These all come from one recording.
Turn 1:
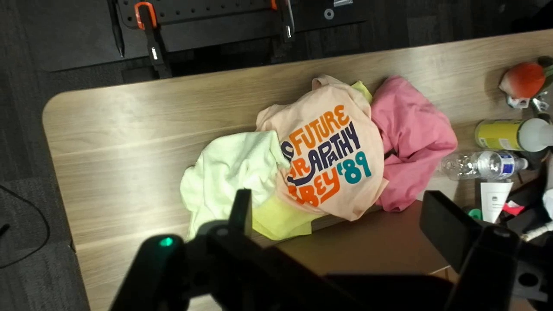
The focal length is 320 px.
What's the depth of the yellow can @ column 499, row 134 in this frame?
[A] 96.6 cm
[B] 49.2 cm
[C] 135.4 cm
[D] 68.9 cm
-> [D]
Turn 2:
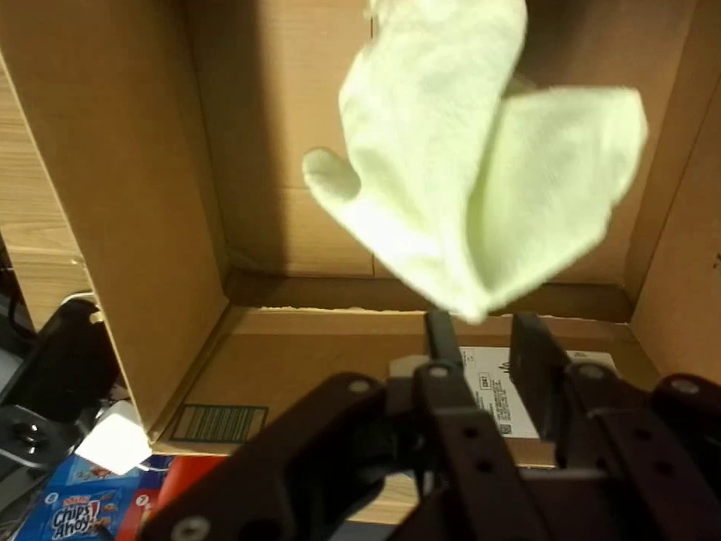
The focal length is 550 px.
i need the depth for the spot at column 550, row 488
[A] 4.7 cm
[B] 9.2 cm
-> [B]
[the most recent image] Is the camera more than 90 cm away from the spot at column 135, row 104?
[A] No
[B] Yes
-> [A]
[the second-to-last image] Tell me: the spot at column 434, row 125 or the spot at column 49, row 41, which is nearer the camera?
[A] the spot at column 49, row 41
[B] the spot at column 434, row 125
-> [A]
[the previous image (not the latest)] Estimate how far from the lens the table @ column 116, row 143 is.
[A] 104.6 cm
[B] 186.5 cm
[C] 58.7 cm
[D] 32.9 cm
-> [C]
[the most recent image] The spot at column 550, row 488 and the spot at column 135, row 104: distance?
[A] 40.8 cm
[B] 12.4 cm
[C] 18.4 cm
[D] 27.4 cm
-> [A]
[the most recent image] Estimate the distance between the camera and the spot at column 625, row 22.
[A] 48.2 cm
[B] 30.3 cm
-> [A]
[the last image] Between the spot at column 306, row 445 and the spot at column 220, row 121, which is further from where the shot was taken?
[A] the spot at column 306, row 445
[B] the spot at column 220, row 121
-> [B]
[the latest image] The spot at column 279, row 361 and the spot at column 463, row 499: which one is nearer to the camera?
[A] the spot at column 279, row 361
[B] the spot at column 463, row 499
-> [B]
